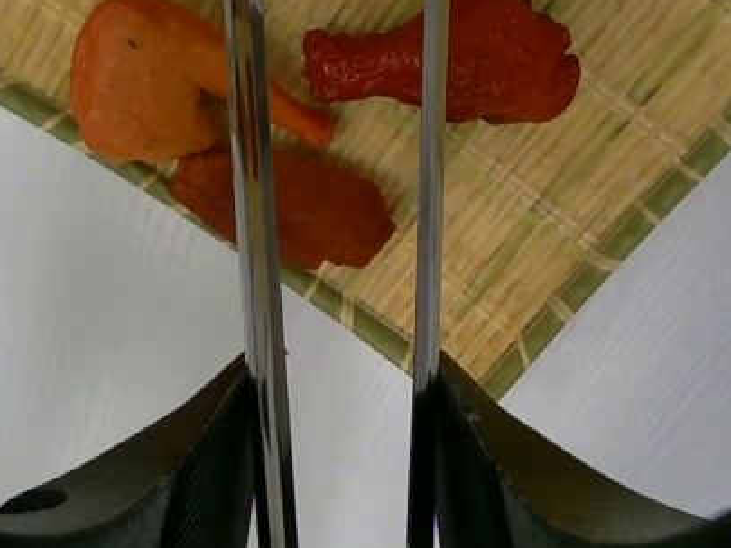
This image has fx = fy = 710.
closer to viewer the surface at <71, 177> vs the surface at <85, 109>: The surface at <85, 109>.
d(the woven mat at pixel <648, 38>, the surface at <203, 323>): 16.9 centimeters.
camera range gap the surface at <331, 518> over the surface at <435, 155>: 8.0 centimeters.
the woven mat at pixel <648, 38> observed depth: 19.2 centimeters.
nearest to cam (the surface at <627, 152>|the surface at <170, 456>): The surface at <170, 456>.
